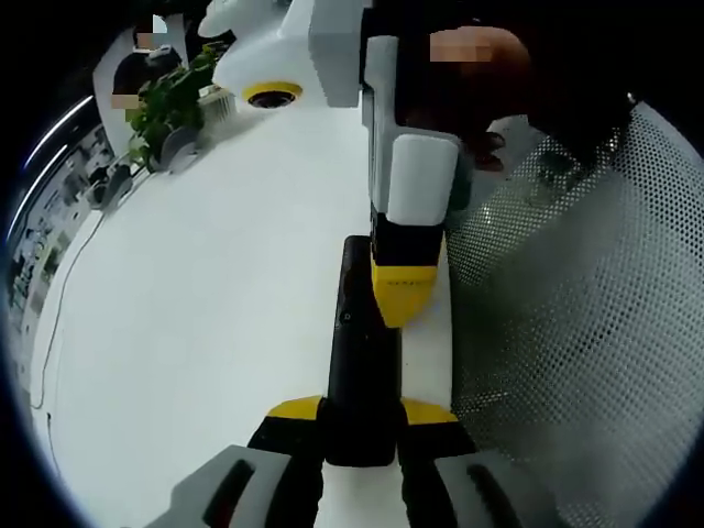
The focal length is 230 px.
The black remote control at (x=356, y=351) has a depth from the camera of 12.7 centimetres.
The white table at (x=209, y=286) has a depth from the camera of 16.4 centimetres.
Point (x=257, y=360) has a depth from the camera of 13.3 centimetres.
